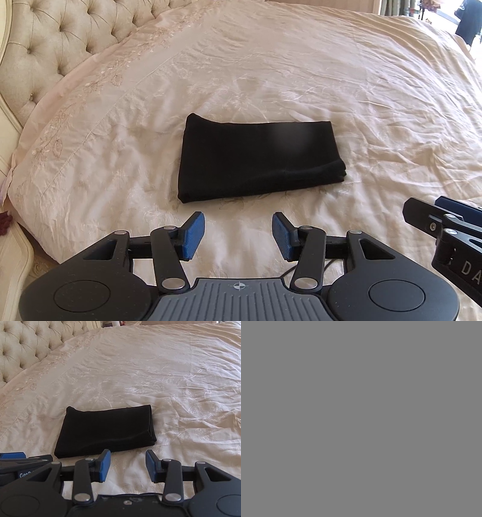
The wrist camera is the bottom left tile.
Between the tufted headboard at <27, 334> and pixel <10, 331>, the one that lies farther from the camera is the tufted headboard at <27, 334>.
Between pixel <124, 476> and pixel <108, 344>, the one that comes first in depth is pixel <124, 476>.
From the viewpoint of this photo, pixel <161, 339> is 38.5 inches away.
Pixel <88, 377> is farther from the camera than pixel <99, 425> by 10.4 inches.
